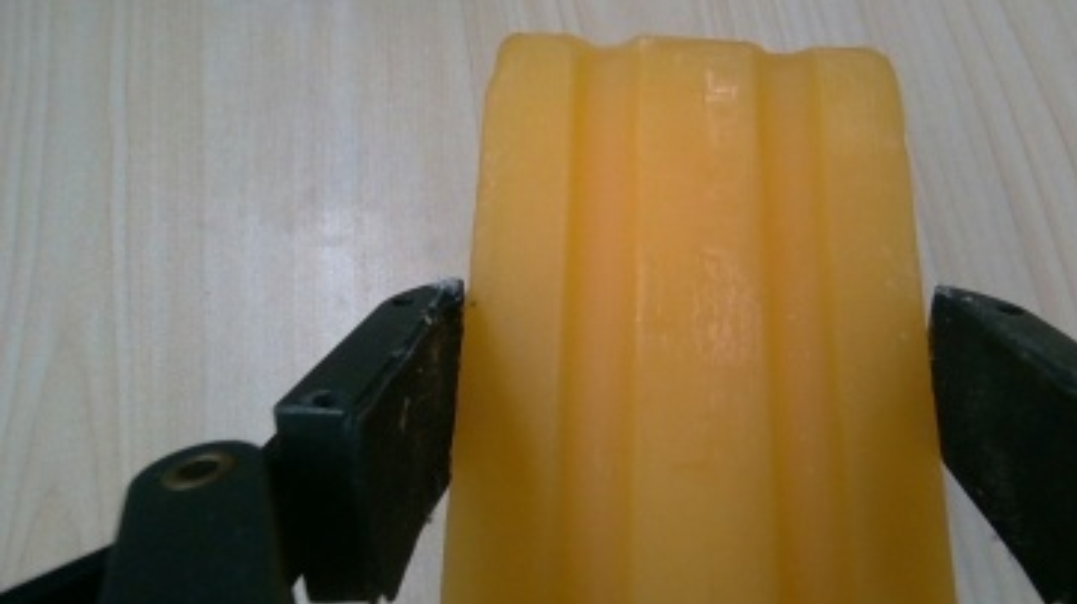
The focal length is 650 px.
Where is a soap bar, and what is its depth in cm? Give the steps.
Pixel: (697, 468)
Opposite edges: (465, 333), (923, 333)
Apparent size = 923 - 465 = 458 px
Real size ~ 6.6 cm
Depth = focal length * real size / apparent size = 650 * 6.6 / 458 = 9.4 cm
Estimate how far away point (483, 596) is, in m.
0.10
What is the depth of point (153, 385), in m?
0.18
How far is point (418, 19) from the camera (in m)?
0.21
